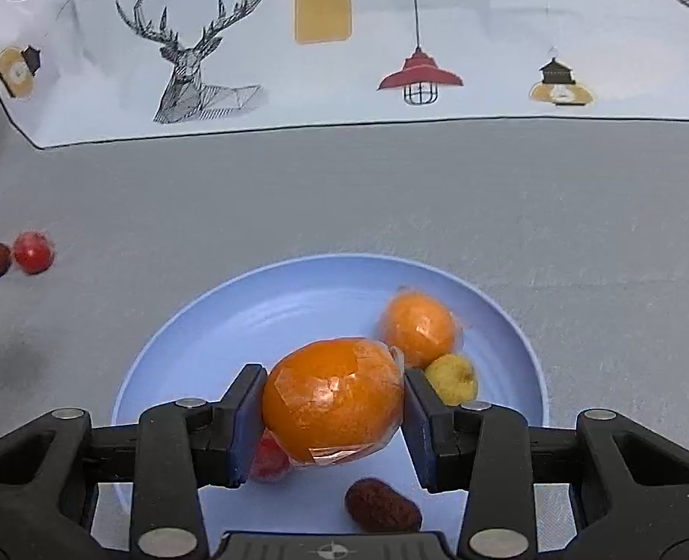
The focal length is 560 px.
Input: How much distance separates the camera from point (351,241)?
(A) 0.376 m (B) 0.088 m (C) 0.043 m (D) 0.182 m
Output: A
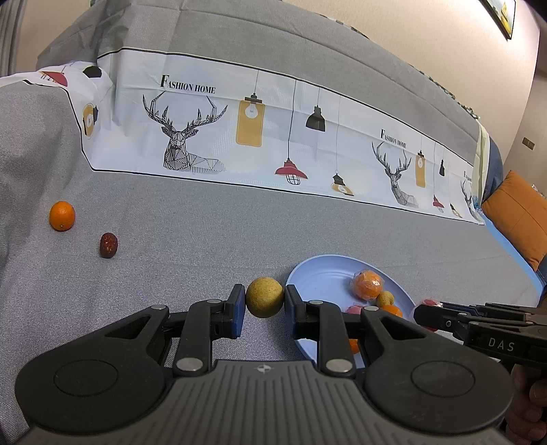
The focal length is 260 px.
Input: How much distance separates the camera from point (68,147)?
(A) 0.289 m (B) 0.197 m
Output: A
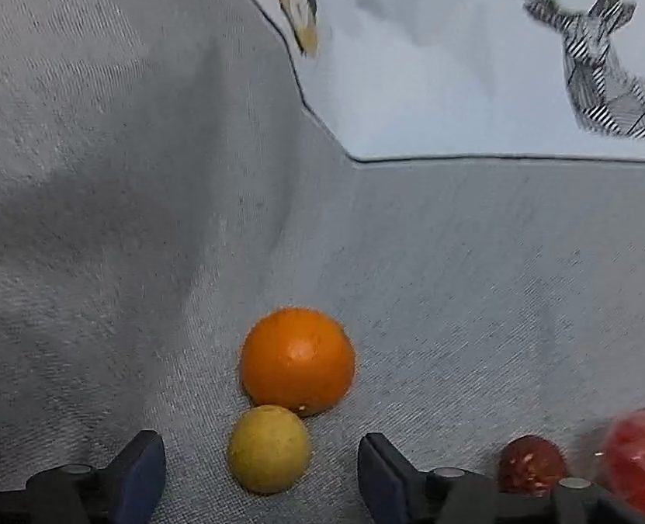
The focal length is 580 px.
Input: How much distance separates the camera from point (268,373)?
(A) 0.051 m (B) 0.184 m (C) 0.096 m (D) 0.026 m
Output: B
